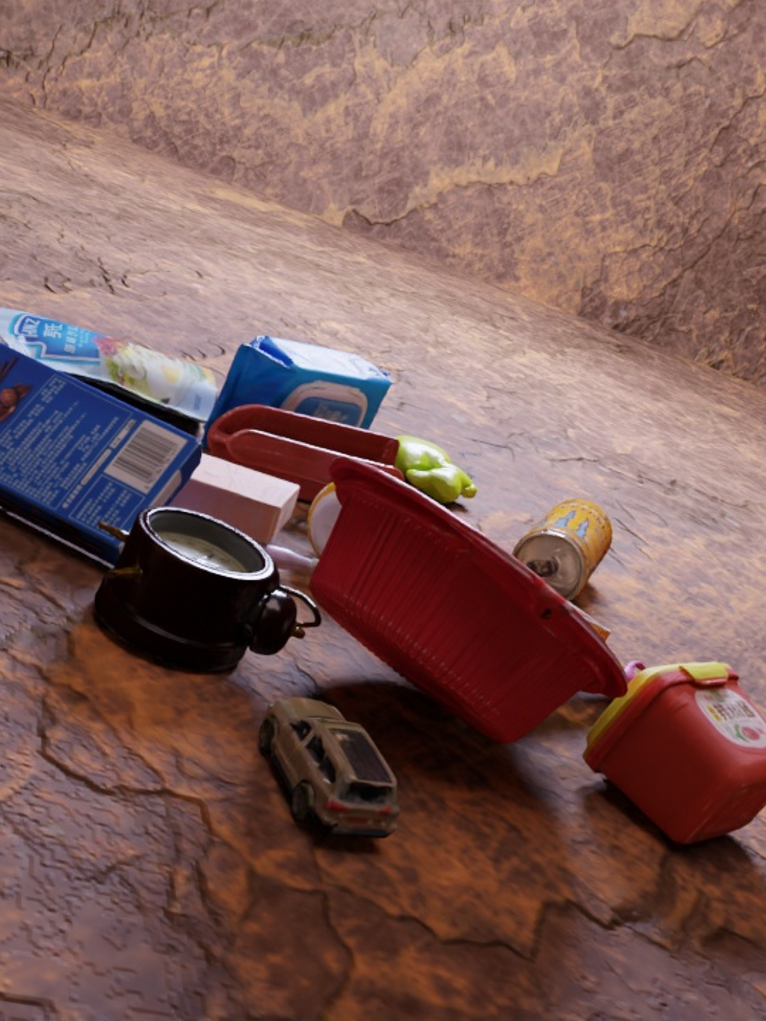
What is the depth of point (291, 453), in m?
0.91
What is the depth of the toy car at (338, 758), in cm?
58.1
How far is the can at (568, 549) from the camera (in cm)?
100.3
